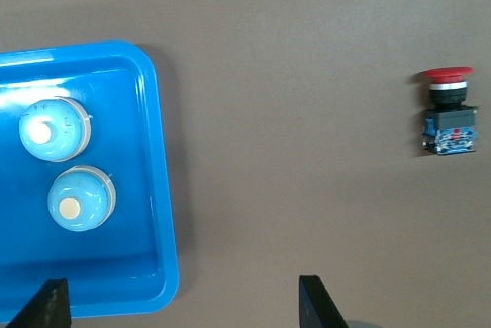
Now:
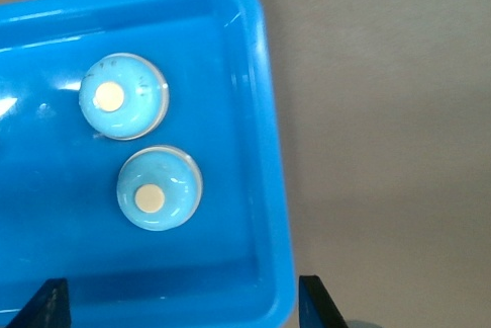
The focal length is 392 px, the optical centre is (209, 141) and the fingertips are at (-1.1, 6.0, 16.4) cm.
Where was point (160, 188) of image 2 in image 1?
[77, 201]
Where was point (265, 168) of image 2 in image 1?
[156, 187]
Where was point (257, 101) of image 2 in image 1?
[151, 140]
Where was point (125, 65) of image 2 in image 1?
[53, 109]
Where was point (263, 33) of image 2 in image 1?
[156, 89]
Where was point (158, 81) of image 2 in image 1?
[80, 117]
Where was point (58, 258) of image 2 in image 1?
[3, 250]
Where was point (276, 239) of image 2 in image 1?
[164, 240]
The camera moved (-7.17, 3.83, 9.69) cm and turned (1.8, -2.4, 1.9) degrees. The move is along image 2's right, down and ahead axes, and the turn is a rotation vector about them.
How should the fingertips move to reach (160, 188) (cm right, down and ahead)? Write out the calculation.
In image 1: (77, 201)
Lens distortion: small
With the camera's turn undone = (77, 201) rotated by (-1.8, 2.4, -1.9) degrees = (97, 217)
Disparity in x = 97 − 160 = -63 px
Pixels from centre = 97 − 209 = -112 px
Depth = (focal length × move right − pixels from centre × move ahead) ÷ disparity = (392 × (-7.17) − (-112) × 9.69) ÷ (-63) = (-2810.64 − (-1085.28)) ÷ (-63) = -1725.36 ÷ (-63) = 27.4 cm
Right of the camera = (x − centre x) × depth ÷ focal length = (160 − 209) × 27.4 ÷ 392 = -3.4 cm
Down from the camera = (y − centre y) × depth ÷ focal length = (188 − 141) × 27.4 ÷ 392 = 3.3 cm
Offset = (right, down, depth) − fingertips = (-3.4, 3.3, 27.4) − (-1.1, 6.0, 16.4) = (-2.3, -2.7, 11.0) cm
Between the fingers? no
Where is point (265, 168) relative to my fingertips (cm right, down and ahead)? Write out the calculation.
In image 1: (156, 187)
Lens distortion: small
With the camera's turn undone = (156, 187) rotated by (-1.8, 2.4, -1.9) degrees = (174, 201)
Disparity in x = 174 − 265 = -91 px
Pixels from centre = 174 − 209 = -35 px
Depth = (focal length × move right − pixels from centre × move ahead) ÷ disparity = (392 × (-7.17) − (-35) × 9.69) ÷ (-91) = (-2810.64 − (-339.15)) ÷ (-91) = -2471.49 ÷ (-91) = 27.2 cm
Right of the camera = (x − centre x) × depth ÷ focal length = (265 − 209) × 27.2 ÷ 392 = 3.9 cm
Down from the camera = (y − centre y) × depth ÷ focal length = (168 − 141) × 27.2 ÷ 392 = 1.9 cm
Offset = (right, down, depth) − fingertips = (3.9, 1.9, 27.2) − (-1.1, 6.0, 16.4) = (5.0, -4.1, 10.8) cm
Between the fingers? no
